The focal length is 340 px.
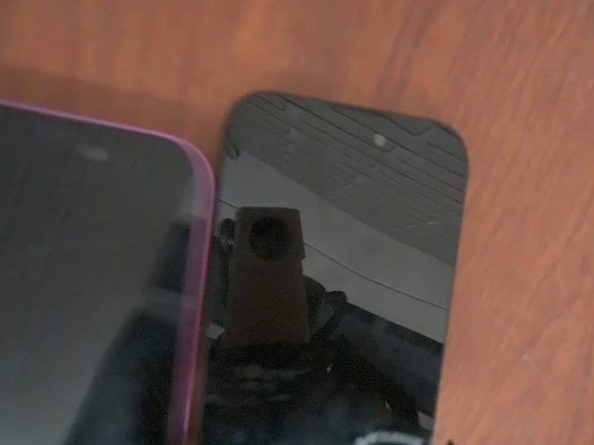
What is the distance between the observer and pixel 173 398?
103 millimetres

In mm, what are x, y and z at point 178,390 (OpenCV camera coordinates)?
(-36, 49, 104)

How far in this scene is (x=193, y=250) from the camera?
106 mm

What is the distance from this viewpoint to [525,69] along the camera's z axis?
5.11 inches

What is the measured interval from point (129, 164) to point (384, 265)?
8.3cm

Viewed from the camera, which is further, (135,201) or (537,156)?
(537,156)

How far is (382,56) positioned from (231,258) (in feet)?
0.270

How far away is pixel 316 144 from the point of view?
4.48 inches

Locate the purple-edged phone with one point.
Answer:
(48, 294)

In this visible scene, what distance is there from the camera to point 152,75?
0.114 meters

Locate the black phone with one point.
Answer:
(339, 320)

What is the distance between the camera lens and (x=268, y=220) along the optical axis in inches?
4.31

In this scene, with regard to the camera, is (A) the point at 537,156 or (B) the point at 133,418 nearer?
(B) the point at 133,418

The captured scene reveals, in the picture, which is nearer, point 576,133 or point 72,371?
point 72,371

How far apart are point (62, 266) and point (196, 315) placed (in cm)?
3.9

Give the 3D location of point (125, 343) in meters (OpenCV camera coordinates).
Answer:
(-0.051, 0.034, 0.103)

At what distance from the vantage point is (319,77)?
0.394 feet

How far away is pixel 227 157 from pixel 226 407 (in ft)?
0.240

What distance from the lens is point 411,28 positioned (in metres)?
0.125
